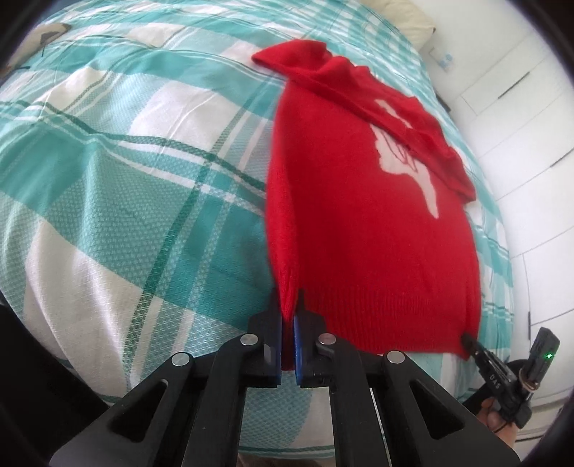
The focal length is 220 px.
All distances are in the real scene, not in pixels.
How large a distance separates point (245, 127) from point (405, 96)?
403mm

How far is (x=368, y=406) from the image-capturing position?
4.4 centimetres

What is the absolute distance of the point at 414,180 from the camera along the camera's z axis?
0.746 ft

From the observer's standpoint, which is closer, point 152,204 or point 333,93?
point 152,204

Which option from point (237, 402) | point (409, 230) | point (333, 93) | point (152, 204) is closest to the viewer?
point (237, 402)

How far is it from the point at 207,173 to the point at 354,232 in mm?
107

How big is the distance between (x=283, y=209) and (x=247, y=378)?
0.09m

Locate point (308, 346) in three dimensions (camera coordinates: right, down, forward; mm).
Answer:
(9, 39, 73)

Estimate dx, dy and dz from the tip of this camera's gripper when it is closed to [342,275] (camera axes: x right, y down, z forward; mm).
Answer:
(37, -11, 4)

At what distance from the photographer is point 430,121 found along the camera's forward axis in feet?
1.14

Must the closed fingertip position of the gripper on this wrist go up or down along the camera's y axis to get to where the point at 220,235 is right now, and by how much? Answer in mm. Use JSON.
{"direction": "up", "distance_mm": 36}

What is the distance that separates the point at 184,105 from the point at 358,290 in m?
0.19

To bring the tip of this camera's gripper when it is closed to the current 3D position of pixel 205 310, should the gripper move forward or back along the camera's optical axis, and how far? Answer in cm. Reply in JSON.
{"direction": "back", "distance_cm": 3.6}

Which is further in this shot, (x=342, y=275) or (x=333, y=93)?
(x=333, y=93)

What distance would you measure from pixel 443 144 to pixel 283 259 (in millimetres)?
467

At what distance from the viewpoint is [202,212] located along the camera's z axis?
0.12 m

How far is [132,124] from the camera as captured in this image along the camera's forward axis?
12.2 centimetres

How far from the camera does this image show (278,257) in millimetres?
115

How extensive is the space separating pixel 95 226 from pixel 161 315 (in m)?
0.06

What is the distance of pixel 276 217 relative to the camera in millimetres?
123

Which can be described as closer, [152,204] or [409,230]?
[152,204]

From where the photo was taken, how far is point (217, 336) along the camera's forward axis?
0.300 feet

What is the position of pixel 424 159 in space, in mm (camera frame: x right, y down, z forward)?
(213, -118, 272)

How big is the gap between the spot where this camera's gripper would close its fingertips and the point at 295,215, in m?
0.05

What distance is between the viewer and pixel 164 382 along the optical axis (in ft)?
0.17

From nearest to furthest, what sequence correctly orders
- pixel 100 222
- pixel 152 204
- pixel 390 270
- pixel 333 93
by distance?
1. pixel 100 222
2. pixel 152 204
3. pixel 390 270
4. pixel 333 93

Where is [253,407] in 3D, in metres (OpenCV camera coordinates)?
(-0.015, 0.083, 0.084)
